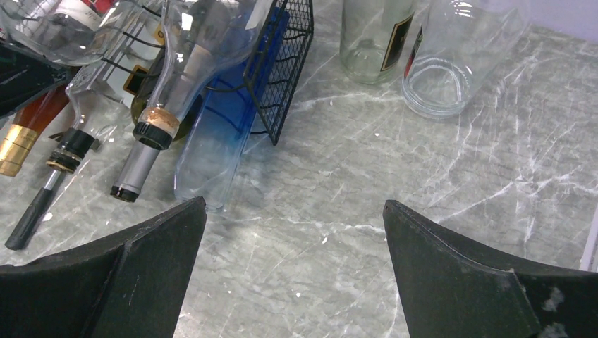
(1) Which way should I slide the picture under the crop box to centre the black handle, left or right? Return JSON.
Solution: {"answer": "right"}
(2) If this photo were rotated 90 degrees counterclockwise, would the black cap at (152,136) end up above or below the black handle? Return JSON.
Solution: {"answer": "above"}
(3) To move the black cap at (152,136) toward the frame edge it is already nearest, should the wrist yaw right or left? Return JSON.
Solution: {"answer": "right"}
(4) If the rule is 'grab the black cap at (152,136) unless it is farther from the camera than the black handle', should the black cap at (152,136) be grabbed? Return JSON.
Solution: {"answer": "yes"}
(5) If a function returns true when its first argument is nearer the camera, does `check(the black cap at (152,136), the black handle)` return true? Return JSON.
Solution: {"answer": "yes"}
